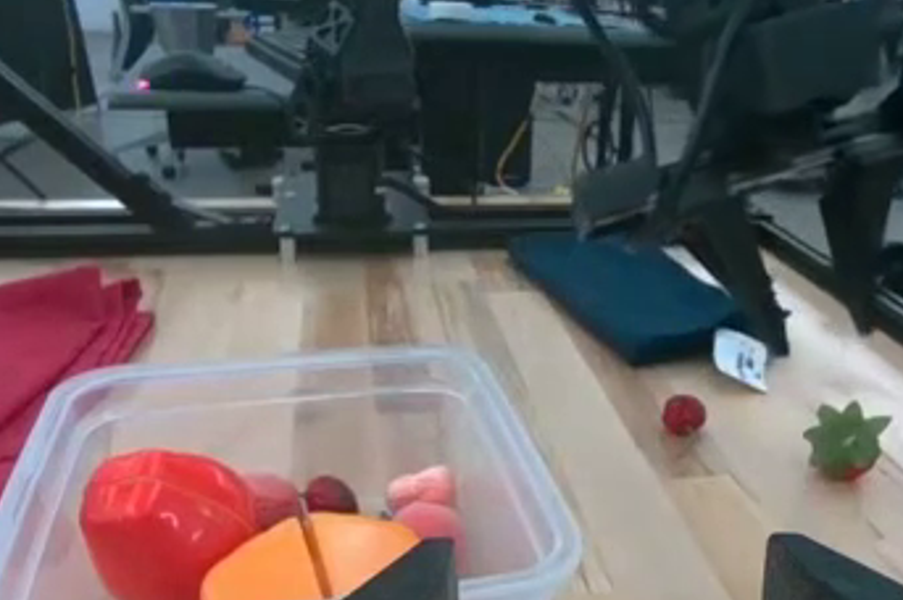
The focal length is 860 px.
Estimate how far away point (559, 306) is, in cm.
62.0
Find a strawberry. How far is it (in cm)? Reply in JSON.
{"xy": [327, 490], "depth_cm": 35.9}
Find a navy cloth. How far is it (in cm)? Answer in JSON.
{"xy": [630, 296], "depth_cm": 59.5}
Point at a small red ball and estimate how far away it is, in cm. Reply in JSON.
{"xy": [683, 411], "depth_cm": 45.5}
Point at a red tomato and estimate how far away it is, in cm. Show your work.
Pixel: (169, 503)
Edge pixels: (112, 592), (205, 459)
Size in pixels = sqrt((205 - 112)**2 + (592 - 459)**2) = 162 px
Physical size ~ 5.5 cm
Depth = focal length * physical size / size in pixels = 860 * 5.5 / 162 = 29.2 cm
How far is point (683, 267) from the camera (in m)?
0.651
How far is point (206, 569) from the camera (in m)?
0.295
